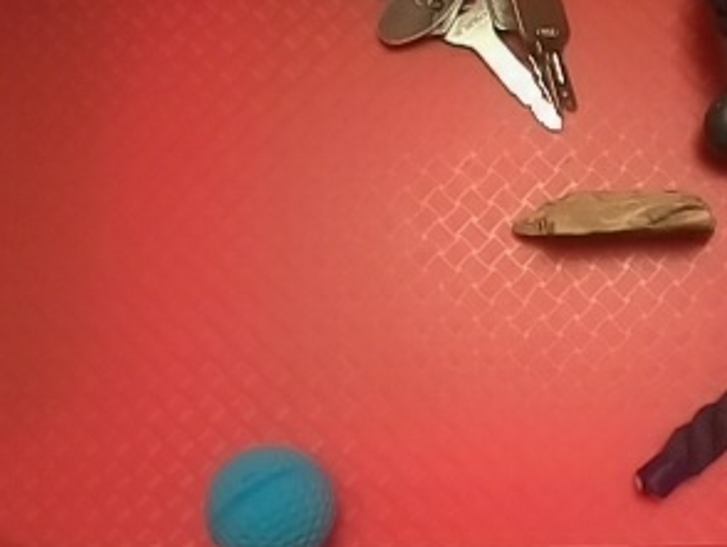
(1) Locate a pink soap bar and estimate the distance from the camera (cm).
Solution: I can't see the pink soap bar here.
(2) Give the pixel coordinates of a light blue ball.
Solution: <273, 508>
